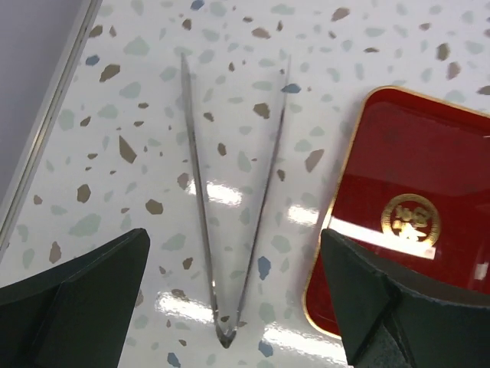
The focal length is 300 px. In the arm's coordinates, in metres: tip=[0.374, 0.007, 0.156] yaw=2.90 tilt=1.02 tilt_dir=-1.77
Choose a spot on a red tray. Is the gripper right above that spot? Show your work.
Red tray: at (412, 197)
Going straight down, the gripper lands at: (247, 238)
Offset right in the image ~ 0.161 m
Offset up in the image ~ 0.040 m
Image right, in the arm's axes = (cos(yaw), sin(yaw)) = (cos(2.90), sin(2.90)) = (-0.971, 0.239)
Image up, in the arm's axes = (-sin(yaw), cos(yaw)) = (-0.239, -0.971)
Move = offset right * image right + offset up * image up = 0.161 * (-0.971, 0.239) + 0.040 * (-0.239, -0.971) = (-0.166, 0.000) m
New position = tip + move = (0.374, 0.007) + (-0.166, 0.000) = (0.208, 0.007) m
Length of the move = sqrt((-0.166)**2 + 0.000**2) = 0.166 m
Lined up (within 0.02 m)? 0.166 >= 0.02, so no
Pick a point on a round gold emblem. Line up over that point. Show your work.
Round gold emblem: at (410, 216)
Going straight down, the gripper lands at: (247, 238)
Offset right in the image ~ 0.158 m
Offset up in the image ~ 0.022 m
Image right, in the arm's axes = (cos(yaw), sin(yaw)) = (cos(2.90), sin(2.90)) = (-0.971, 0.239)
Image up, in the arm's axes = (-sin(yaw), cos(yaw)) = (-0.239, -0.971)
Move = offset right * image right + offset up * image up = 0.158 * (-0.971, 0.239) + 0.022 * (-0.239, -0.971) = (-0.159, 0.016) m
New position = tip + move = (0.374, 0.007) + (-0.159, 0.016) = (0.215, 0.023) m
Length of the move = sqrt((-0.159)**2 + 0.016**2) = 0.160 m
Already lined up (within 0.02 m)? 0.160 >= 0.02, so no
